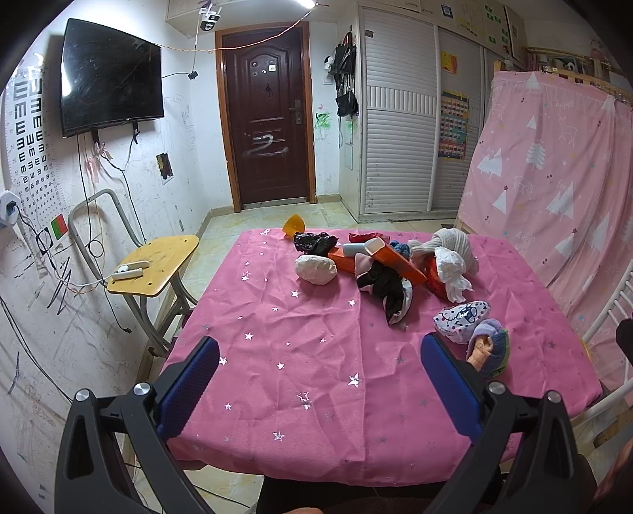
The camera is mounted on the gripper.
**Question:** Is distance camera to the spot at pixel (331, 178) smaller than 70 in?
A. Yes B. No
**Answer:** B

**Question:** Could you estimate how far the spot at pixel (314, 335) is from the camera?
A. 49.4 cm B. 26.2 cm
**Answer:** B

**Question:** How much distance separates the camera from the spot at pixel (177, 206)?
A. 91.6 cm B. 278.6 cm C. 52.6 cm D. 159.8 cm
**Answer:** D

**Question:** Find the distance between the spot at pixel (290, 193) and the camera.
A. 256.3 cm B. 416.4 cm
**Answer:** A

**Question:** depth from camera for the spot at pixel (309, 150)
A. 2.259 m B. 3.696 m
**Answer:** A

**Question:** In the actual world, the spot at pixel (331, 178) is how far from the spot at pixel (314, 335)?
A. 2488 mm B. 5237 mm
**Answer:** A

